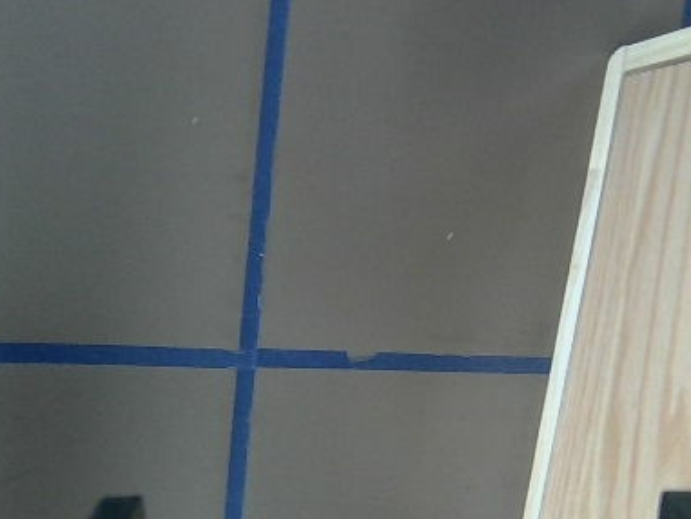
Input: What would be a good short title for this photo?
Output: Wooden panel beside crossing blue tape
Input: distance between the panel at (671, 409) and the surface at (555, 429)? Measure in inches. Number only.
Output: 3.7
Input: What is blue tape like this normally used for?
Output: Marking lines or masking surfaces
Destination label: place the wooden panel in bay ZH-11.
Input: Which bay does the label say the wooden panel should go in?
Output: Bay ZH-11
Input: The surface at (555, 429): less than 40 inches from camera?
Output: yes
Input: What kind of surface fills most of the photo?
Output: It is a plain, flat, grey-brown surface marked with blue tape lines.
Input: Tell me the distance from the camera to the panel at (671, 409). Measure in inches. Number only.
Output: 15.3
